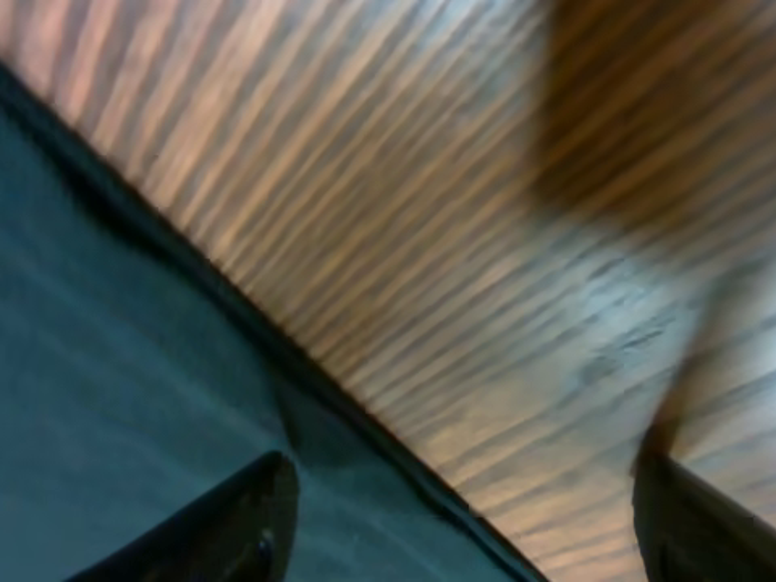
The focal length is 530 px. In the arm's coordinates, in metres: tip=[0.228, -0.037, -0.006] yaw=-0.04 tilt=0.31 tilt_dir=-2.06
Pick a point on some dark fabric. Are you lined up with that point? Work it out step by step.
Dark fabric: pixel (133, 382)
Spot straight below the gripper: (468, 446)
Error right in the picture ≈ -0.065 m
Error up in the picture ≈ 0.009 m
Picture right, in the arm's axes = (cos(yaw), sin(yaw)) = (cos(-0.04), sin(-0.04)) = (0.999, -0.040)
Picture up, in the arm's axes = (-sin(yaw), cos(yaw)) = (0.040, 0.999)
Move = error right × picture right + error up × picture up = -0.065 × (0.999, -0.040) + 0.009 × (0.040, 0.999) = (-0.065, 0.012) m
Target = tip + move = (0.228, -0.037) + (-0.065, 0.012) = (0.163, -0.025) m
Length of the move = √((-0.065)² + 0.012²) = 0.066 m
Lined up (within 0.02 m)? 0.066 ≥ 0.02, so no
